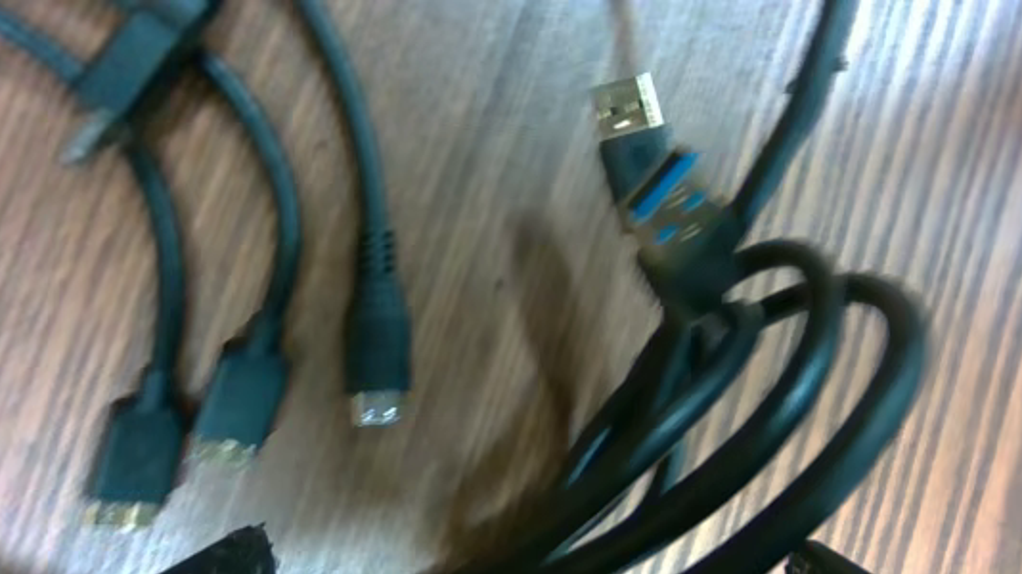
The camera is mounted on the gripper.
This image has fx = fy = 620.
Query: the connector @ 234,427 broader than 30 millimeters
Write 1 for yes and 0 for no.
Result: 0
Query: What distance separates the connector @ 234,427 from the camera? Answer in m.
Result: ~0.13 meters
